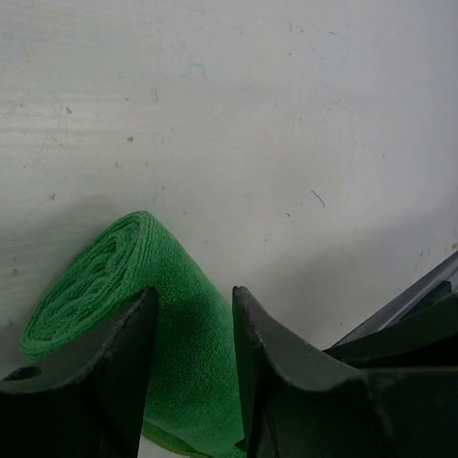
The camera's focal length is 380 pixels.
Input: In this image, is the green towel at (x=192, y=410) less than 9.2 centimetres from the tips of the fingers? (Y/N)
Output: Y
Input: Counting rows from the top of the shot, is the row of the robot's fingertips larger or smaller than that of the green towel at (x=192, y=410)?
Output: smaller
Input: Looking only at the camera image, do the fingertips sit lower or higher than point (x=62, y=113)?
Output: lower
